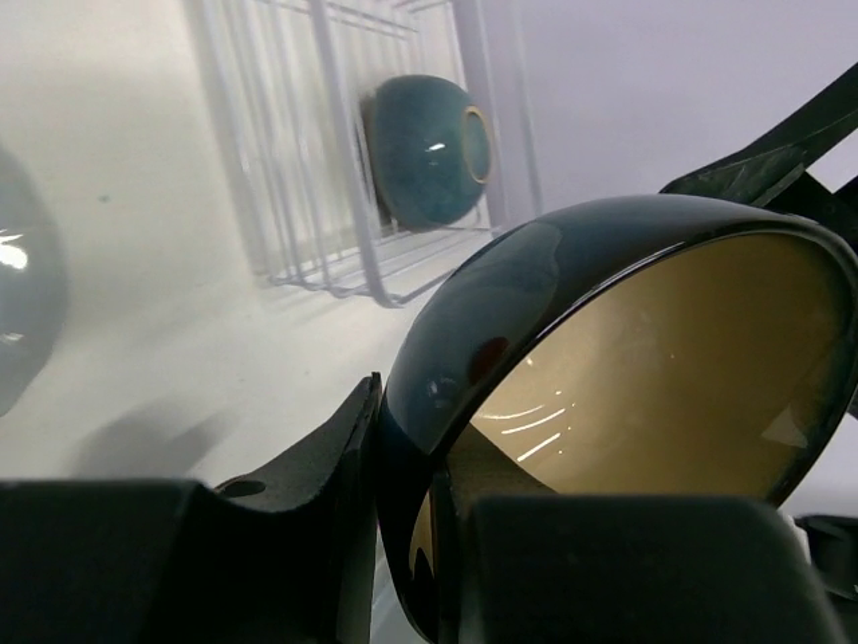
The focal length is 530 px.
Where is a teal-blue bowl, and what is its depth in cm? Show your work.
Location: (426, 130)
Opposite edges: (419, 76), (441, 226)
Apparent span = √((441 - 419)² + (226 - 76)²) = 152 px
Actual span ≈ 12.7 cm
Depth = focal length · actual span / apparent span = 530 · 12.7 / 152 = 44.3 cm
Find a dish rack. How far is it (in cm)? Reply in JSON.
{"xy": [299, 63], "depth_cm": 39.5}
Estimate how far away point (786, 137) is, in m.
0.221
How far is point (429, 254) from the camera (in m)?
0.561
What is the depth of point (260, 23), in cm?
36.1
